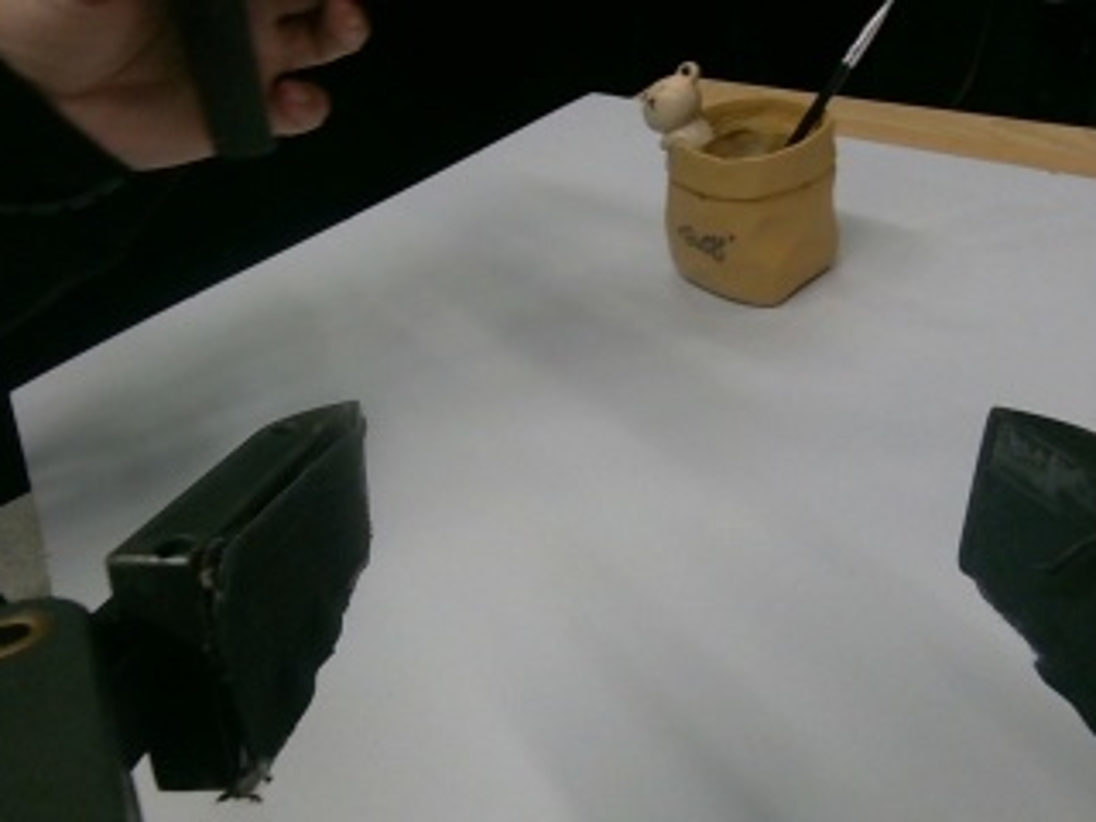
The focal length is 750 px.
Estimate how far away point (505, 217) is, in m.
0.506
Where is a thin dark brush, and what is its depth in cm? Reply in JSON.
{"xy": [844, 66], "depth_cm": 32.3}
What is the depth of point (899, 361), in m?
0.309
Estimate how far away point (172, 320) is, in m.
0.512
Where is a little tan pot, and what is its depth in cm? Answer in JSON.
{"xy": [751, 203], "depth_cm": 32.6}
